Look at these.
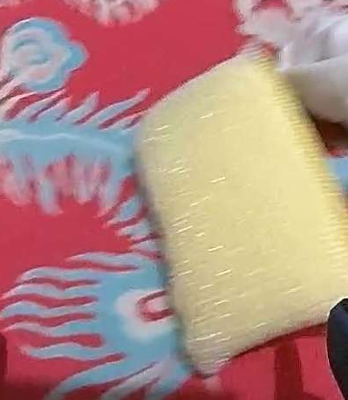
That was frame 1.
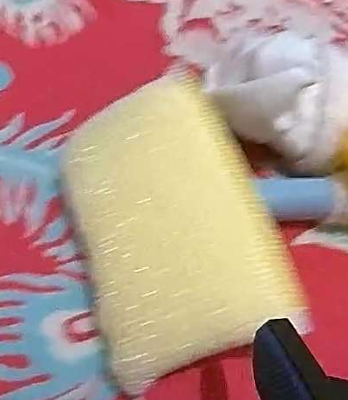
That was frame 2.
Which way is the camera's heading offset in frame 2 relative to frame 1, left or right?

right

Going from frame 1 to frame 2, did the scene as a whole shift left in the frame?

yes

